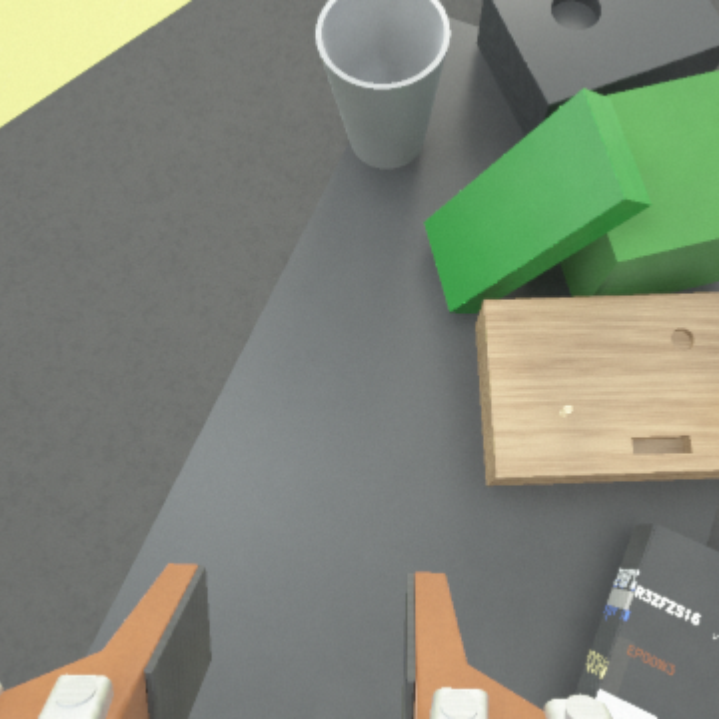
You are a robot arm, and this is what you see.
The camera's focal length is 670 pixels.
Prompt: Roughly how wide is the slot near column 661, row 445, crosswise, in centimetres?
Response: 0.9 cm

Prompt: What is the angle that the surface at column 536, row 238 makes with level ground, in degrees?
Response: 53°

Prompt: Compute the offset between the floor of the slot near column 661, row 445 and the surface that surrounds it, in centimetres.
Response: 1.0 cm

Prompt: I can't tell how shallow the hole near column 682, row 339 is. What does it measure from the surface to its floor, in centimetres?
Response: 0.5 cm

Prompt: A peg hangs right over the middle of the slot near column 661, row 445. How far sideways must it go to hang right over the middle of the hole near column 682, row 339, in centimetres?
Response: 6.0 cm

